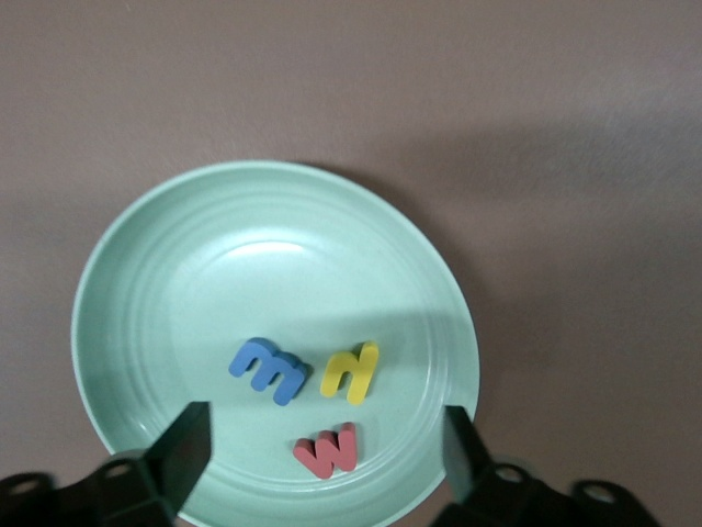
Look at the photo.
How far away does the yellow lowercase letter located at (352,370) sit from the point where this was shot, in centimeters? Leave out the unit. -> 21.7
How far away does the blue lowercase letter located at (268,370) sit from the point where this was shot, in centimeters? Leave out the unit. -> 22.1
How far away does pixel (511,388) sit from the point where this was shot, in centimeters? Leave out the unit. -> 22.1
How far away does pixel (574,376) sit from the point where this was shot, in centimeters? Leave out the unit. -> 21.7
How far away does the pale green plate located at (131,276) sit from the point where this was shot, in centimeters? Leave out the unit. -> 21.5
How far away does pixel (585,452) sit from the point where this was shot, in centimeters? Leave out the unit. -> 22.5
